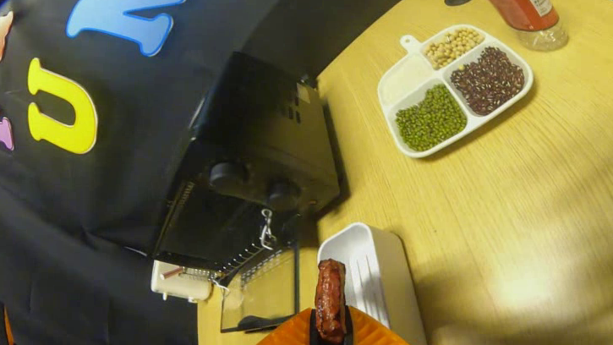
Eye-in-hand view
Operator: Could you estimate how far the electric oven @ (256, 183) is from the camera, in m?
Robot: about 0.271 m
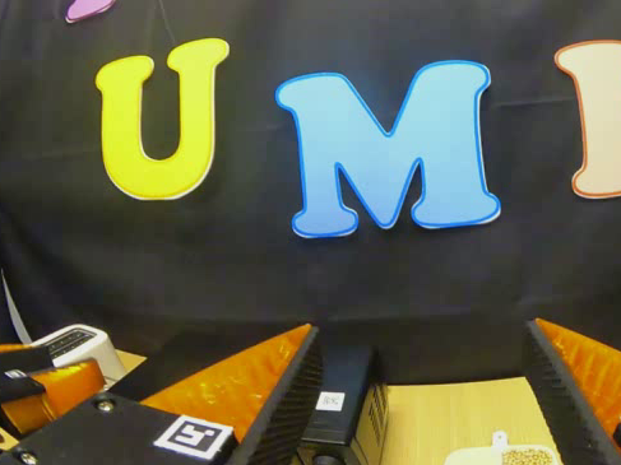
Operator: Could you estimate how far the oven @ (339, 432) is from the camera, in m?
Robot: about 0.393 m
